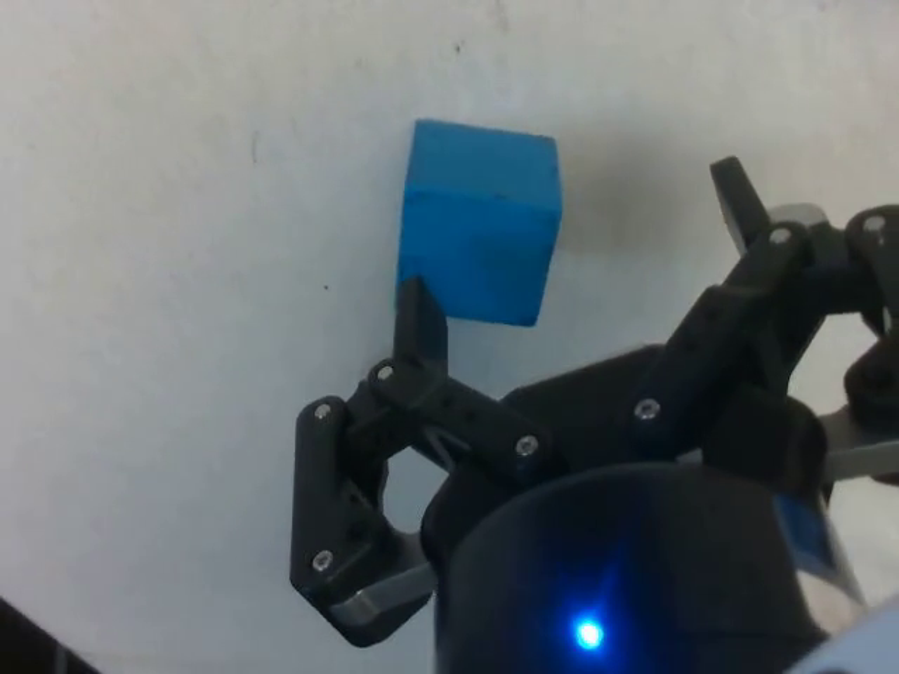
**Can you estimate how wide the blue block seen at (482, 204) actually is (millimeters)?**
48 mm

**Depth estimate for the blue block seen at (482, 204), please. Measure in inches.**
10.2 in

